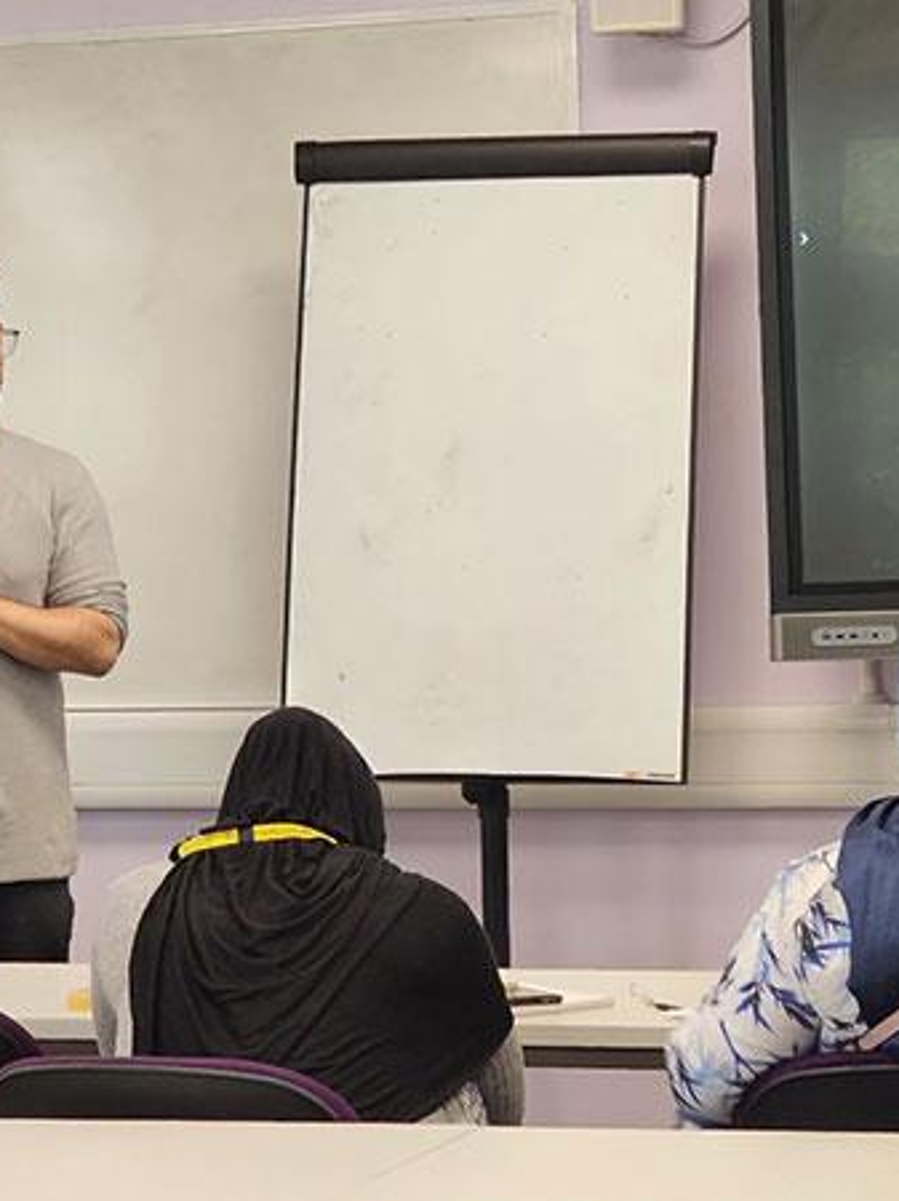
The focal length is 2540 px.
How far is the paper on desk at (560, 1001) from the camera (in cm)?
342.4
